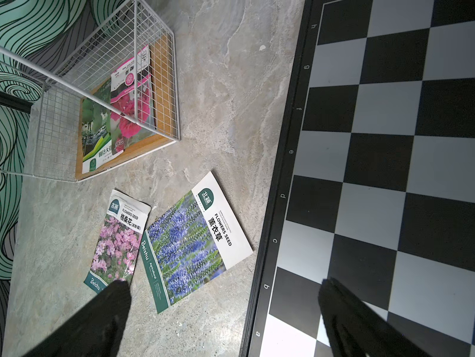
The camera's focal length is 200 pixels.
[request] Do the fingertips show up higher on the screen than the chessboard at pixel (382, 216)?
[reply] No.
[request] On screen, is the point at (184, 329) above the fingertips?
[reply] No.
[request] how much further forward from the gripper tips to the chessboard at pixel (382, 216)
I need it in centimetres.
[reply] Something like 6.2 cm.
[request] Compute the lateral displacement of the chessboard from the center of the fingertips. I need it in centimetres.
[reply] It's 12.2 cm to the right.
